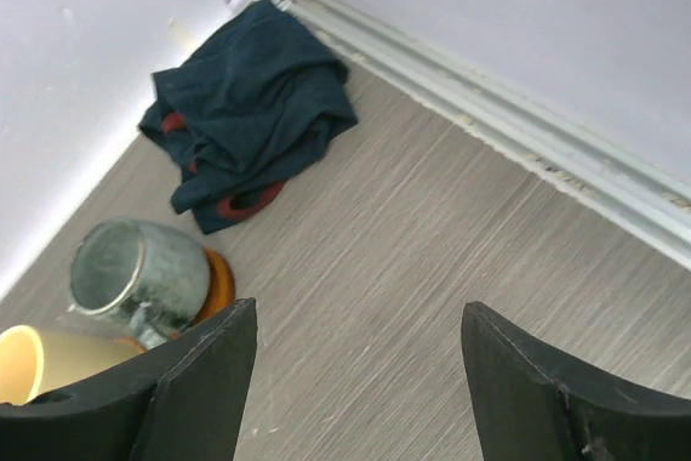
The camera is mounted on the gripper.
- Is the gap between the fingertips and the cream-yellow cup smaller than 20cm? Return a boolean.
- False
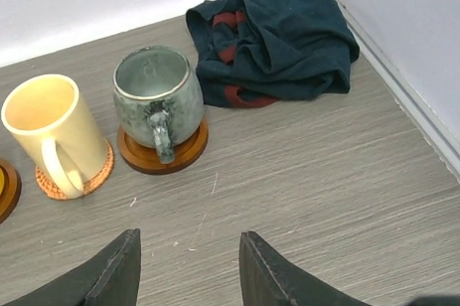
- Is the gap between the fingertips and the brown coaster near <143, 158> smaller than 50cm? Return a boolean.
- True
